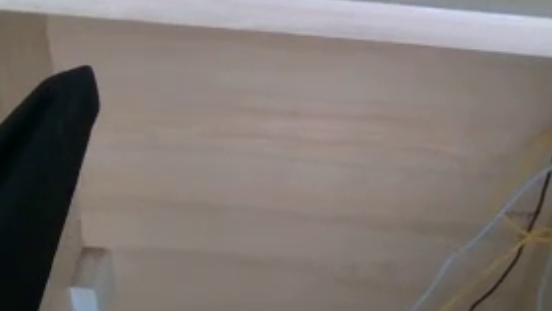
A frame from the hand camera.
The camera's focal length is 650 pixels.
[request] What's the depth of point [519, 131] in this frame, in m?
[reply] 0.842 meters
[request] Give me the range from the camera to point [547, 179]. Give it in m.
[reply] 0.871 meters
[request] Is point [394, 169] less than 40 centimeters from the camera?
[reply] no
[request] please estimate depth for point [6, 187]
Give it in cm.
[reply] 9.7 centimeters
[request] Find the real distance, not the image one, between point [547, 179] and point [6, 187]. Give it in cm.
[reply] 87.8 centimeters
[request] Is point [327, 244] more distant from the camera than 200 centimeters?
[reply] no
